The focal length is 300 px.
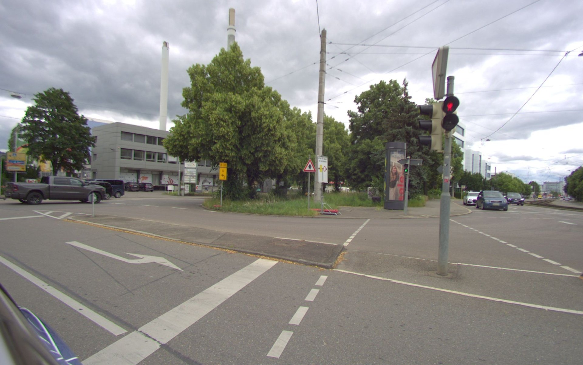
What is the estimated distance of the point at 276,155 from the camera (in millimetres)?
23668

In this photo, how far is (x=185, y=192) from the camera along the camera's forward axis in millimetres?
48508

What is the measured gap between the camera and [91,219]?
527 inches

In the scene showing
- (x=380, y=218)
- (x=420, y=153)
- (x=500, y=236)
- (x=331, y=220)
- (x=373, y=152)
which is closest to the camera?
(x=500, y=236)

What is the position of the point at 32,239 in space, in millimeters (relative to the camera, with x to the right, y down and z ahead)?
(-7410, 1646, 8815)

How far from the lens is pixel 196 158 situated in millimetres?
29095

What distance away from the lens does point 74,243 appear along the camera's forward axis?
326 inches

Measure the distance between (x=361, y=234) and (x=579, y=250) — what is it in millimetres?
5448

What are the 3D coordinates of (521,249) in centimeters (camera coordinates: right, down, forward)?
(589, 165, 760)

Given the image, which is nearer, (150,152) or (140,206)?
(140,206)

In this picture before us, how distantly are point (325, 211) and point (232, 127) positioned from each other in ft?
33.3

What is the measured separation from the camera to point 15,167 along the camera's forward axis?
29704mm

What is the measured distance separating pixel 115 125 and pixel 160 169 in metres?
11.9

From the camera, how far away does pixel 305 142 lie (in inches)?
1731

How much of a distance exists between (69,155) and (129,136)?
87.9 feet

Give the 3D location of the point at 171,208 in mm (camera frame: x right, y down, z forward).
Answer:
(-9077, 2052, 23772)

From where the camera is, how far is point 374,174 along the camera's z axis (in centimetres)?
3681

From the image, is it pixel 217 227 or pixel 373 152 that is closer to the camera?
pixel 217 227

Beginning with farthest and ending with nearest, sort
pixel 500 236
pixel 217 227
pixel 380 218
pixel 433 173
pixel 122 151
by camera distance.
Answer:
pixel 122 151 > pixel 433 173 > pixel 380 218 > pixel 217 227 > pixel 500 236

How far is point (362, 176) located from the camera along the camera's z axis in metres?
37.5

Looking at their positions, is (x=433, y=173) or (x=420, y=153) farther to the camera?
(x=433, y=173)

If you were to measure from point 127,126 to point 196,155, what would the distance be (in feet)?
133

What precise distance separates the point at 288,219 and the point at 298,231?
588cm
